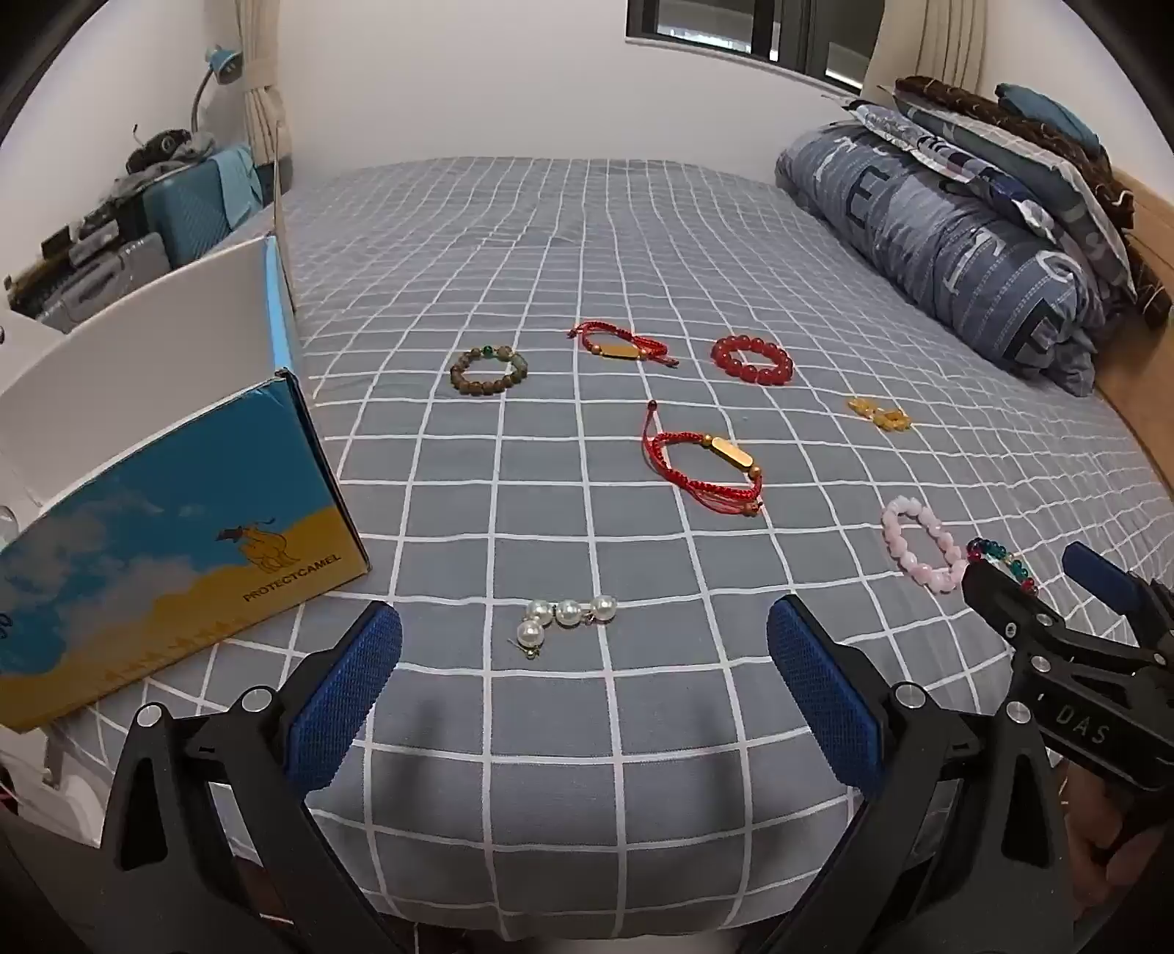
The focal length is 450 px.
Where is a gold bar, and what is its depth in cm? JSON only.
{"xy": [723, 448], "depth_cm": 27.5}
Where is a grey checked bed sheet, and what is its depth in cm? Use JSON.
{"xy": [637, 780], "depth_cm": 14.2}
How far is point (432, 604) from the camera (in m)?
0.20
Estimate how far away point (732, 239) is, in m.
0.72
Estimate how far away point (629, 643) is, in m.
0.18
